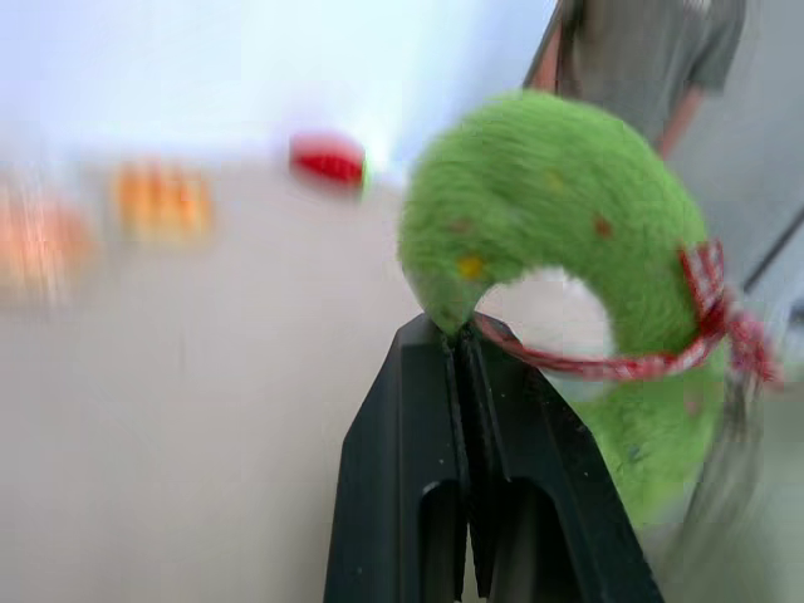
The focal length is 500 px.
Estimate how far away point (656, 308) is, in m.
0.075
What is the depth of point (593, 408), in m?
0.089
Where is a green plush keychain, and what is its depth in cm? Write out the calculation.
Pixel: (540, 185)
Edges: (517, 356), (685, 191)
Size in the image = √((685 − 517)² + (356 − 191)²) = 235 px
Actual size ≈ 3.6 cm
Distance = focal length × actual size / size in the image = 500 × 3.6 / 235 = 7.7 cm
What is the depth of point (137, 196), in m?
0.478
